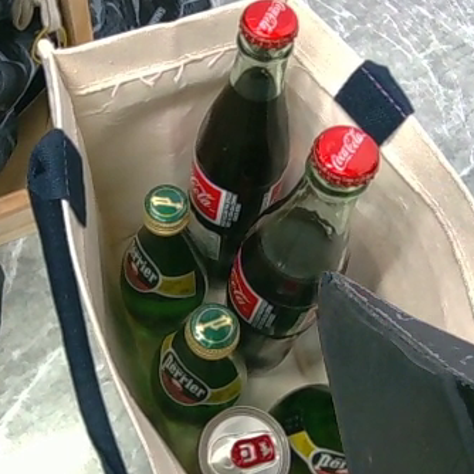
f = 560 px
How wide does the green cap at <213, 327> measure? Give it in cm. 2.8cm.
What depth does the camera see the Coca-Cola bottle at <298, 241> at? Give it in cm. 27.7cm.
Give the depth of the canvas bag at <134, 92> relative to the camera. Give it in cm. 31.6cm.
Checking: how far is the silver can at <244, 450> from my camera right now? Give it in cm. 31.1cm.
